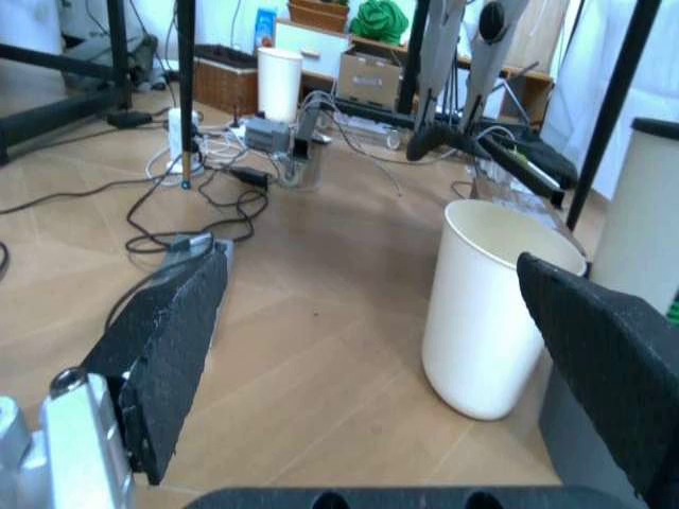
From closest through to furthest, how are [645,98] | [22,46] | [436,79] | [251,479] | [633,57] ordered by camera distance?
[251,479], [633,57], [436,79], [645,98], [22,46]

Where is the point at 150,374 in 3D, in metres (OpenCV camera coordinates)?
(-0.041, 0.020, 0.074)

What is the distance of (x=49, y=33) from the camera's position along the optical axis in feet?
7.032

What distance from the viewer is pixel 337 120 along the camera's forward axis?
1.960m

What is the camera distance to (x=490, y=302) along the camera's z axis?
518mm

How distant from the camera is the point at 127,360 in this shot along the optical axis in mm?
71

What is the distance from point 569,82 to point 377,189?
1.499 meters

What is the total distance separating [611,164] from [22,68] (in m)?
3.076

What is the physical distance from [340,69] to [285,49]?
413 mm

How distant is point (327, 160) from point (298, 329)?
3.138 feet

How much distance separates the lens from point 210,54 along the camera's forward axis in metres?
2.005

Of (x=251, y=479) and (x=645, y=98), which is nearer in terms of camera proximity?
(x=251, y=479)

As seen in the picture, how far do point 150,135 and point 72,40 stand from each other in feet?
5.740

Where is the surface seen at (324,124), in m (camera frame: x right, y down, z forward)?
(-0.069, -0.553, 1.952)

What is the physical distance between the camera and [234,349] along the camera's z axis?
0.654m

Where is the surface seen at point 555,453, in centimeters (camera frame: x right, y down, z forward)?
(36.4, 24.8, 56.3)

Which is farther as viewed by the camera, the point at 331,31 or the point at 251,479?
the point at 331,31

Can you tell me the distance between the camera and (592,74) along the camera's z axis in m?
1.871

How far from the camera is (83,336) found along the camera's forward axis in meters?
0.614

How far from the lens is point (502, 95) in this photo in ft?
7.438

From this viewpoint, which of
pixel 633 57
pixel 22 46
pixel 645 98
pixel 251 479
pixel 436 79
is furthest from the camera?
pixel 22 46

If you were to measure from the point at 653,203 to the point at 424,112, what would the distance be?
79.6cm
